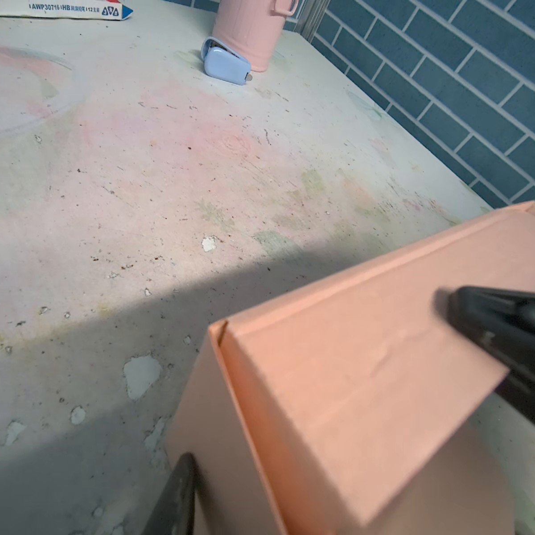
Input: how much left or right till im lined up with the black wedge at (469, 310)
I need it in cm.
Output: It comes to 6.3 cm to the right.
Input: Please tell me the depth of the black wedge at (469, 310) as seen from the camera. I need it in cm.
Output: Estimated at 7.7 cm.
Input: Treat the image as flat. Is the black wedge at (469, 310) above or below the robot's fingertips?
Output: In the image, the black wedge at (469, 310) is above the robot's fingertips.
